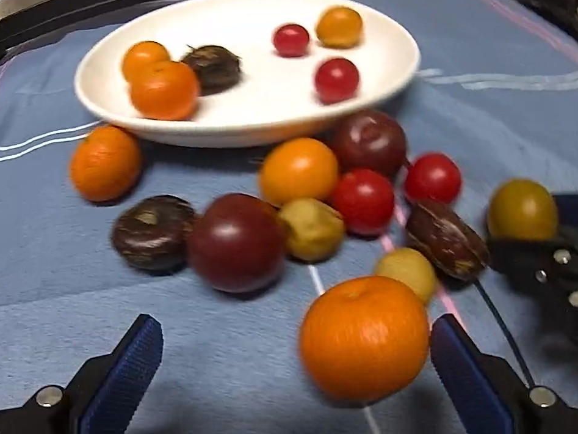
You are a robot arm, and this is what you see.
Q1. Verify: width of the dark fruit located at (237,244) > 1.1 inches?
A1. yes

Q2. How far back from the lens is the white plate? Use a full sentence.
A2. Along the camera's viewing axis, the white plate is 9.4 inches out.

